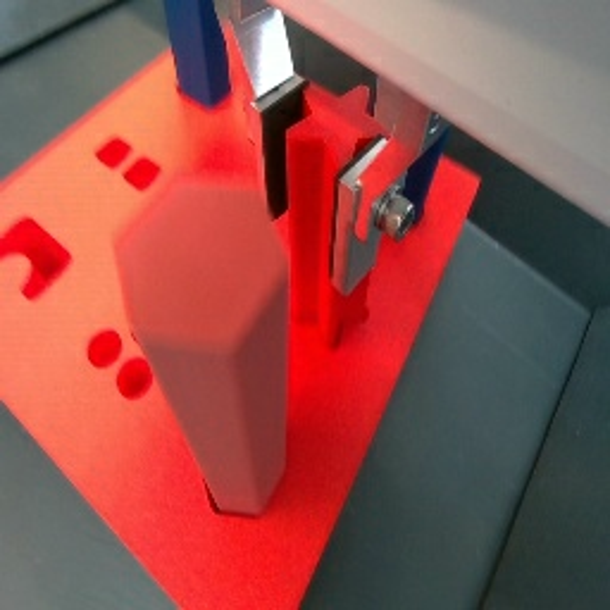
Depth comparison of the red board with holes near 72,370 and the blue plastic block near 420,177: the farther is the blue plastic block.
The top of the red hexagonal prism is 15.0cm above the table.
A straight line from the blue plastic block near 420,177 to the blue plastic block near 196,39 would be 14.4cm long.
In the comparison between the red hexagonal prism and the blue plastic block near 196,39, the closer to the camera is the red hexagonal prism.
